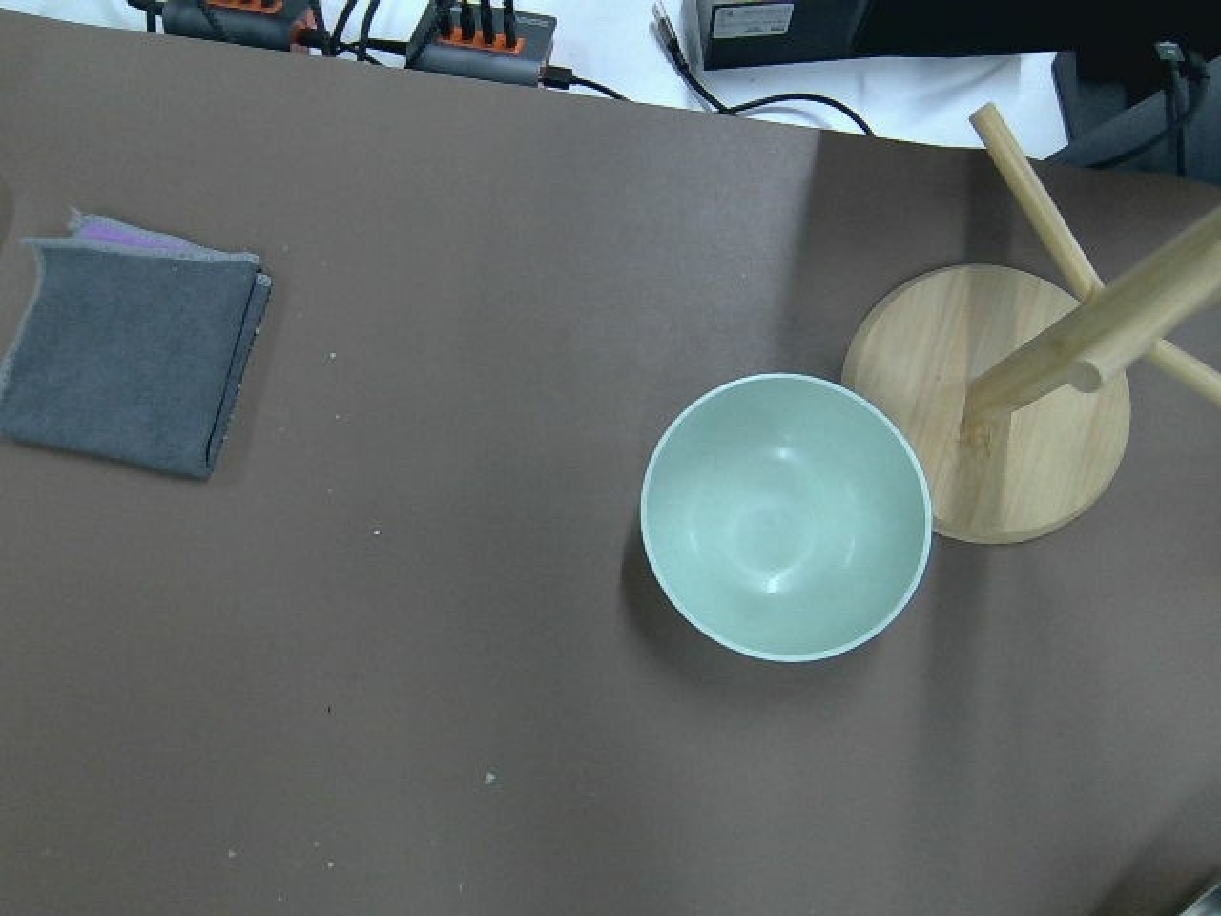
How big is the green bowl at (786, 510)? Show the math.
Physical size ≈ 13.2 cm
Edge pixels: (641, 518), (930, 518)
Size in pixels = 930 - 641 = 289 px
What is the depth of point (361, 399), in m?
0.48
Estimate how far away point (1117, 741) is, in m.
0.44
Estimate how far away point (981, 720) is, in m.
0.44
